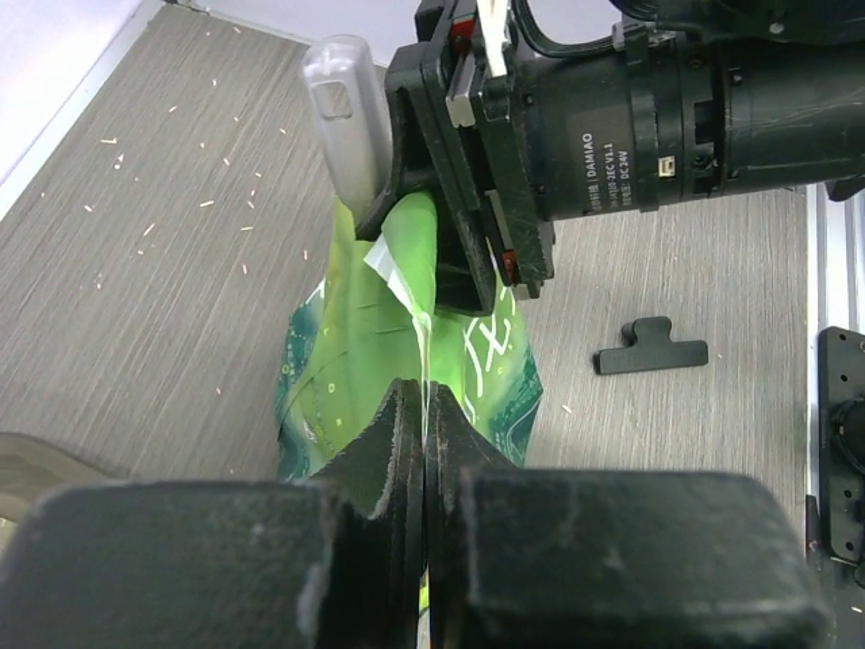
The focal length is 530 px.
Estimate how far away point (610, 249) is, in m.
0.49
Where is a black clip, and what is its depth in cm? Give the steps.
Position in the image: (650, 350)
Edges: (647, 318), (652, 370)
Apparent size = sqrt((652 - 647)**2 + (370 - 318)**2) = 52 px
Actual size ~ 4.3 cm
Depth = focal length * actual size / apparent size = 530 * 4.3 / 52 = 43.8 cm
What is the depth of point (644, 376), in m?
0.45
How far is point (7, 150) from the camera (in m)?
0.47
